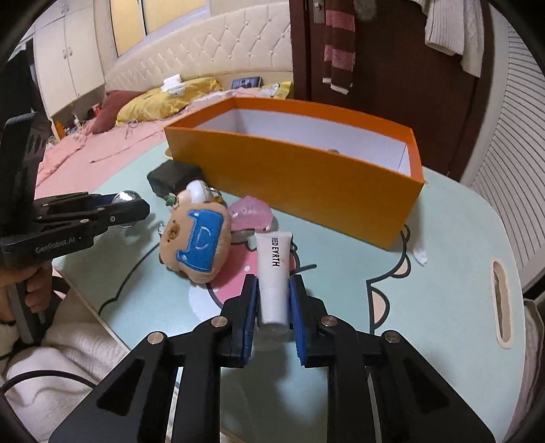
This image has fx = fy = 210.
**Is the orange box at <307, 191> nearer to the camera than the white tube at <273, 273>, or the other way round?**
The white tube.

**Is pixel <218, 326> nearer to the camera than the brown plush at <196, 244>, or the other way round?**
Pixel <218, 326>.

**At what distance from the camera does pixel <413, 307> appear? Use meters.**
~0.114 meters.

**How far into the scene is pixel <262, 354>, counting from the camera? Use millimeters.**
~104 millimeters.

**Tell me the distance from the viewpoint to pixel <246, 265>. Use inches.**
~5.8 inches.

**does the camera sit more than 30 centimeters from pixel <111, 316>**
No.

